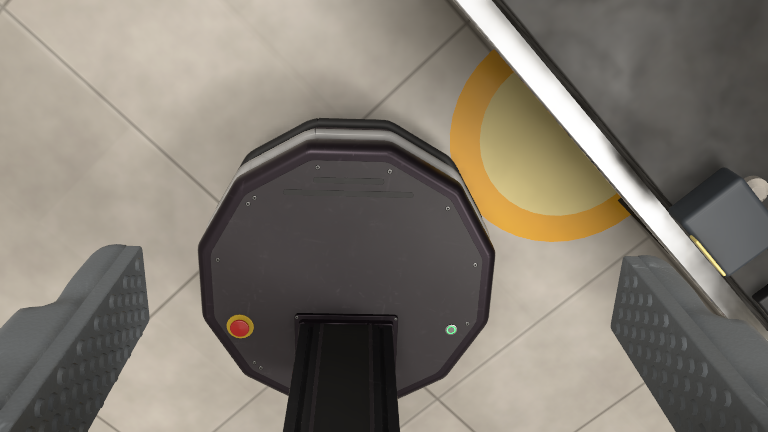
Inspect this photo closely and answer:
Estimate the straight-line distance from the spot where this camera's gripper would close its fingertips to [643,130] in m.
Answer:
0.365

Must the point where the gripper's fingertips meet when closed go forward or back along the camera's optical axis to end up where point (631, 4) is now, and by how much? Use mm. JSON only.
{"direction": "forward", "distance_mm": 277}

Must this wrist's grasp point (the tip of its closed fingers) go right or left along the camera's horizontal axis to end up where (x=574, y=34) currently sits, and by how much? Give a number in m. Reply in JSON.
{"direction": "right", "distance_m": 0.124}

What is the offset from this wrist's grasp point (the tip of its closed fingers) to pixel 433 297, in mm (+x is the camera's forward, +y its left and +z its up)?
(1036, -86, -125)

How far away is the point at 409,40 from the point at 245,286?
0.544 m

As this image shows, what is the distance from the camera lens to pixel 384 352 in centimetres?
111.7

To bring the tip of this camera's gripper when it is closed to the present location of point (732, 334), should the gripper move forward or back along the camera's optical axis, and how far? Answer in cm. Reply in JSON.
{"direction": "back", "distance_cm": 3.5}

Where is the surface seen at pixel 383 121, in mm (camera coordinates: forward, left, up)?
(1245, 1, 171)

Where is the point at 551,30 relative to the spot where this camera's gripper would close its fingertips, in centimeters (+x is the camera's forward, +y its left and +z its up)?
(28.2, -10.9, 13.7)

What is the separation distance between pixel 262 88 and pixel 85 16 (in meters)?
0.341

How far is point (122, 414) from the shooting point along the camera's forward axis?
159.0cm

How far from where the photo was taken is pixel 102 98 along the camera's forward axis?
4.308 feet

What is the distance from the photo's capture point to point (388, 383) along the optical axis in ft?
3.409

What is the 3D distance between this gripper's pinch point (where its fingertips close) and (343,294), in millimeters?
1038

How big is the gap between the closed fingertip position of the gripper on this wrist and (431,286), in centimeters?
103.7

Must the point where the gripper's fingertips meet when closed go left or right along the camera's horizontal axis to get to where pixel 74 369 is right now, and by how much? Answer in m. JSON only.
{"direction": "left", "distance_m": 0.054}

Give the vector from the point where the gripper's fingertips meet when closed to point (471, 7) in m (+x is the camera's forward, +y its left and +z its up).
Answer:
(0.333, -0.063, 0.168)

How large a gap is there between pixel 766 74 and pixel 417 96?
89.9 centimetres

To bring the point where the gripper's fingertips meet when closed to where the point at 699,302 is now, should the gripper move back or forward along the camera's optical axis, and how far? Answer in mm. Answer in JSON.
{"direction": "back", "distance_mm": 22}

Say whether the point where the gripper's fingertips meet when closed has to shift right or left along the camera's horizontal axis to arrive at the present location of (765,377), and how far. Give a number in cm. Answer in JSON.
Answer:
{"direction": "right", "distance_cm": 6.4}
